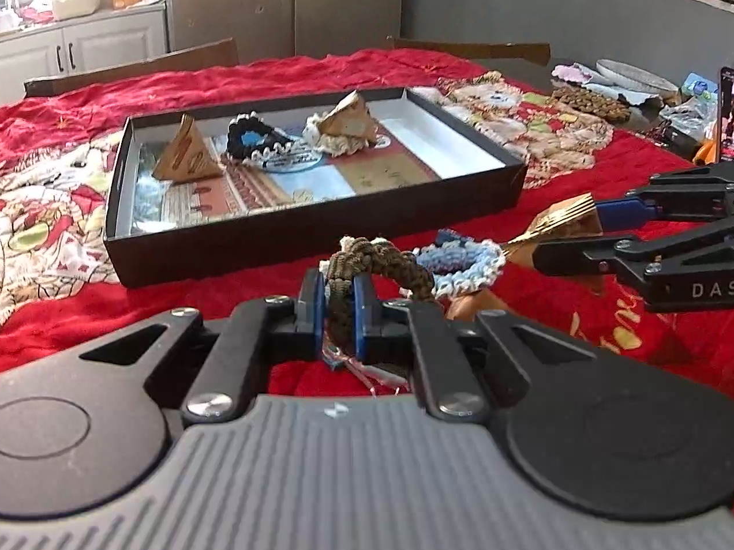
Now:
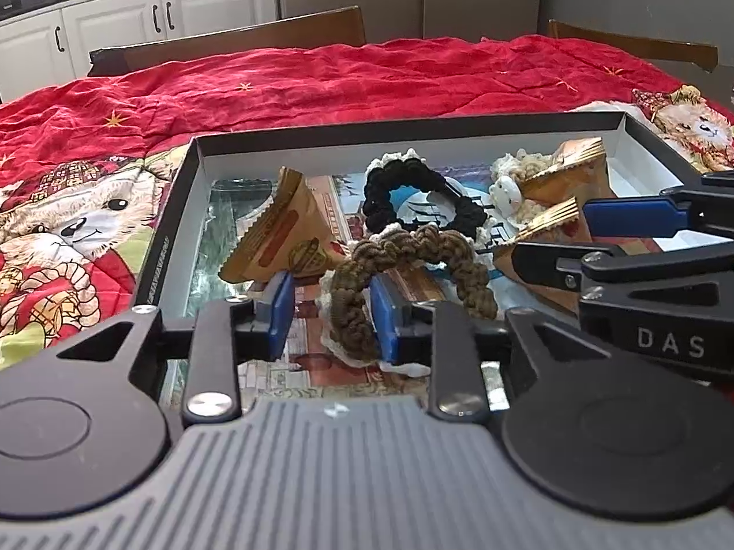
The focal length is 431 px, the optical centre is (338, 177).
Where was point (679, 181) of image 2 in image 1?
[438, 121]
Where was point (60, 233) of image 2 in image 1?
[43, 183]
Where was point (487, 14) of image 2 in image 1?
[352, 39]
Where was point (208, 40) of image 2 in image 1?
[116, 71]
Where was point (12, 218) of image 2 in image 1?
[3, 182]
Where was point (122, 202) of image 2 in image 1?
[82, 163]
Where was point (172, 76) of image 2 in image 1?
[98, 94]
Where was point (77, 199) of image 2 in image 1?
[49, 166]
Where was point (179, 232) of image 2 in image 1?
[127, 162]
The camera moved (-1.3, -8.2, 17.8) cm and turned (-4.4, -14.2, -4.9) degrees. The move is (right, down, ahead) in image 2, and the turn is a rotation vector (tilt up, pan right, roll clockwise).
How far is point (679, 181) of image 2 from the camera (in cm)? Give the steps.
Match in image 1: (438, 121)
Lens distortion: too large to triangulate
Depth ≈ 22.5 cm
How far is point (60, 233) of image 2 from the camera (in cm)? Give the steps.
Match in image 1: (43, 183)
Lens distortion: too large to triangulate
Depth ≈ 24.0 cm
